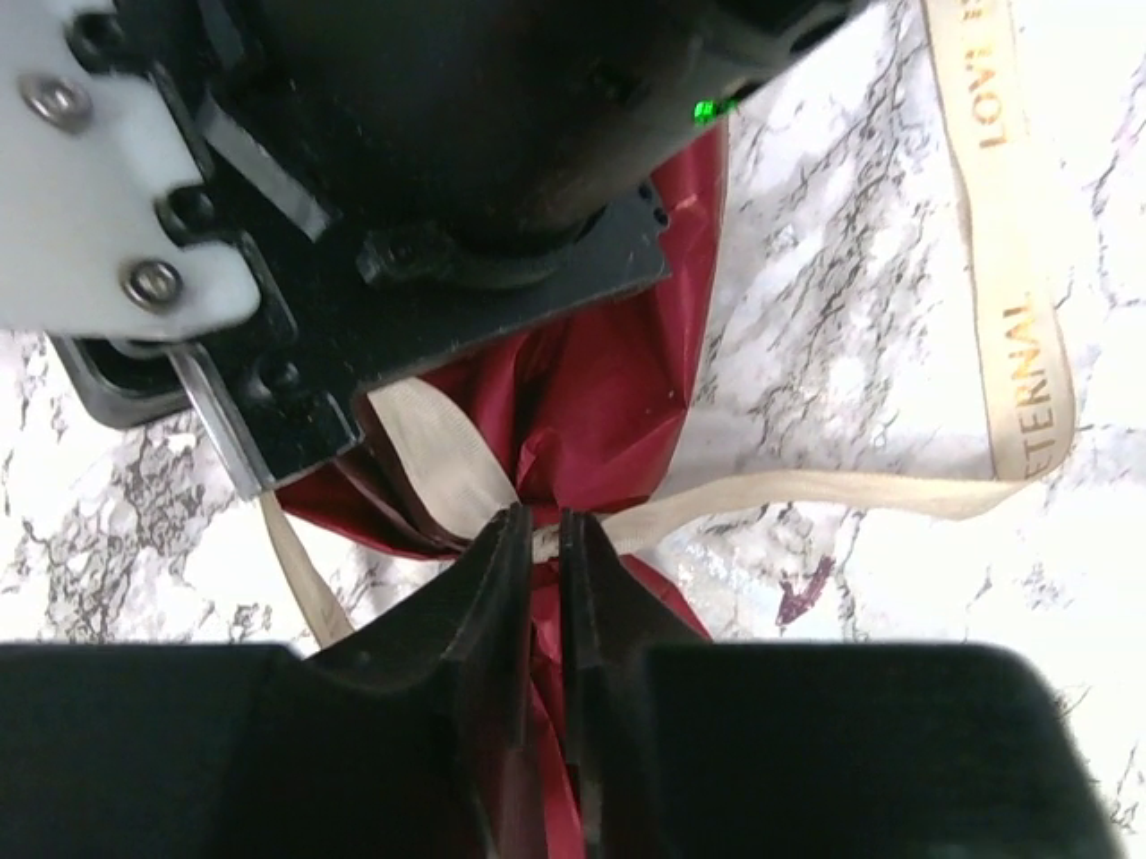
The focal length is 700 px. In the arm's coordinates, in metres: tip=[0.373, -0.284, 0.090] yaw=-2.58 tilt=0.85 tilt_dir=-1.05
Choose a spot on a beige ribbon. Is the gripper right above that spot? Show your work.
Beige ribbon: pixel (459, 482)
Where the gripper would land: (547, 509)
Error right in the picture ≈ -0.021 m
Error up in the picture ≈ 0.007 m
Picture right, in the arm's axes = (cos(yaw), sin(yaw)) = (cos(-2.58), sin(-2.58)) = (-0.846, -0.533)
Picture up, in the arm's axes = (-sin(yaw), cos(yaw)) = (0.533, -0.846)
Move = error right × picture right + error up × picture up = -0.021 × (-0.846, -0.533) + 0.007 × (0.533, -0.846) = (0.021, 0.005) m
Goal = tip + move = (0.373, -0.284) + (0.021, 0.005) = (0.394, -0.279) m
Distance to move = √(0.021² + 0.005²) = 0.022 m
Lined up (within 0.02 m)? 0.022 ≥ 0.02, so no
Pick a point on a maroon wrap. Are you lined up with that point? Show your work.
Maroon wrap: pixel (575, 401)
Where the gripper would land: (547, 509)
Error right in the picture ≈ 0.008 m
Error up in the picture ≈ 0.027 m
Picture right, in the arm's axes = (cos(yaw), sin(yaw)) = (cos(-2.58), sin(-2.58)) = (-0.846, -0.533)
Picture up, in the arm's axes = (-sin(yaw), cos(yaw)) = (0.533, -0.846)
Move = error right × picture right + error up × picture up = 0.008 × (-0.846, -0.533) + 0.027 × (0.533, -0.846) = (0.008, -0.027) m
Goal = tip + move = (0.373, -0.284) + (0.008, -0.027) = (0.381, -0.311) m
Distance to move = √(0.008² + (-0.027)²) = 0.028 m
Lined up (within 0.02 m)? 0.028 ≥ 0.02, so no
